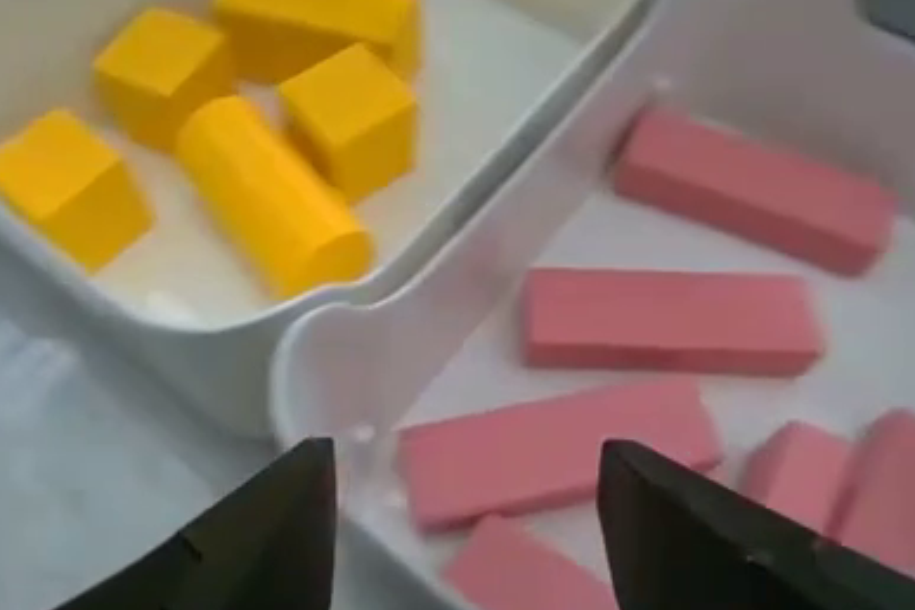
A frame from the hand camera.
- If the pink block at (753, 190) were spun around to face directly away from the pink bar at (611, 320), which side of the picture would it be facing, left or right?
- Right
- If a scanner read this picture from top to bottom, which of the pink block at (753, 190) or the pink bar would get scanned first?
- The pink block
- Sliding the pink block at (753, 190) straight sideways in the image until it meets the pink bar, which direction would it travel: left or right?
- Left
